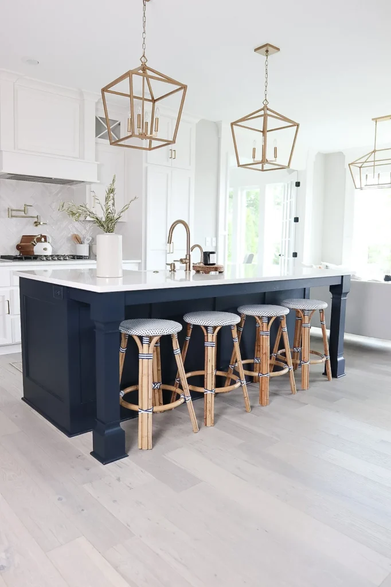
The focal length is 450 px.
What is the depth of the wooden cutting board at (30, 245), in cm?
480.1
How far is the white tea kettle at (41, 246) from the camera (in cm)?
478.5
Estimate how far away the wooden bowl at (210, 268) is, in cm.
308.4
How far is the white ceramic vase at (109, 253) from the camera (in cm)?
246.3
